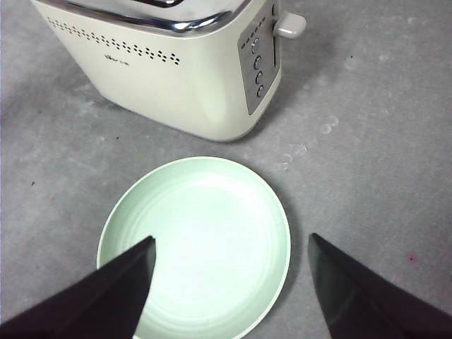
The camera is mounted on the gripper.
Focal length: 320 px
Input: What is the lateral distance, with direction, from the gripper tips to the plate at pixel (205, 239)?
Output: Close to 30 millimeters left.
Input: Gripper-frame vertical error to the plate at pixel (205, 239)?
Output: Move 127 millimeters down.
